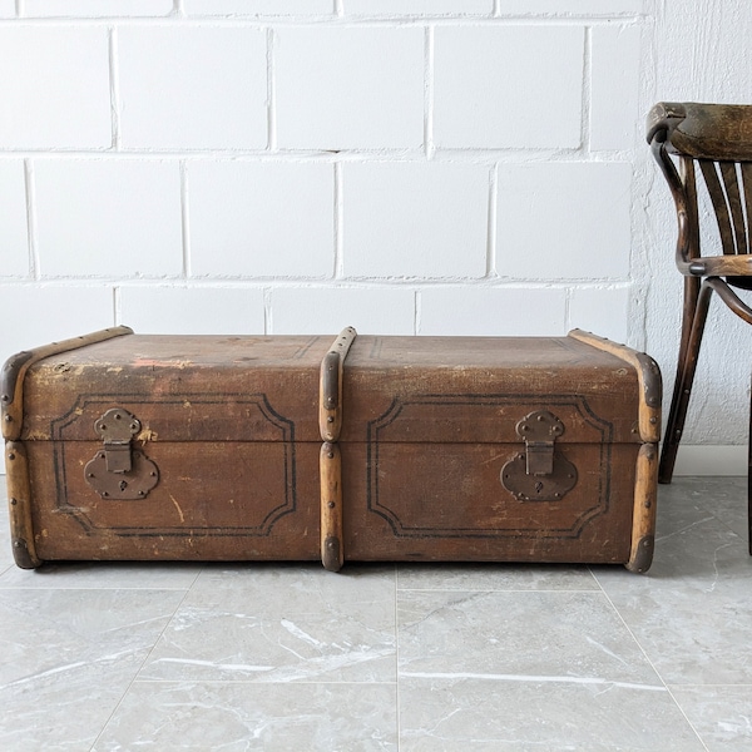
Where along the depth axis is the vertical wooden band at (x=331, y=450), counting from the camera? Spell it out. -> one hundred seventy-five centimetres
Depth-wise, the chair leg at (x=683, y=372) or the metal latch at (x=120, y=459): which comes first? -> the metal latch
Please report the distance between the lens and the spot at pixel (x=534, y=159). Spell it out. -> two hundred twenty-two centimetres
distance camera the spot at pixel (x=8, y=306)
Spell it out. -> two hundred twenty-nine centimetres
